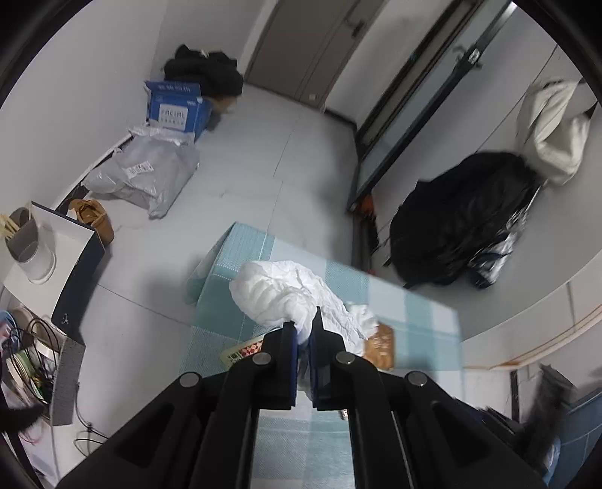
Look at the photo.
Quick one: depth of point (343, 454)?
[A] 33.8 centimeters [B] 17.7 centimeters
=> B
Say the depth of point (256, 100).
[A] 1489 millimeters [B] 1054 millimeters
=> A
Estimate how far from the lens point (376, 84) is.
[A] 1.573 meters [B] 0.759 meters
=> A
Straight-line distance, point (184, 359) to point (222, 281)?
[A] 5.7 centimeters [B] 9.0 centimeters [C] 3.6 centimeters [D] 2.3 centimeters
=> B
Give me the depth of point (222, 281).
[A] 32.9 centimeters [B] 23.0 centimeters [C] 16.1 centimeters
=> B
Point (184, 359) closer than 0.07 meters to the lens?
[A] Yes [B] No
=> B
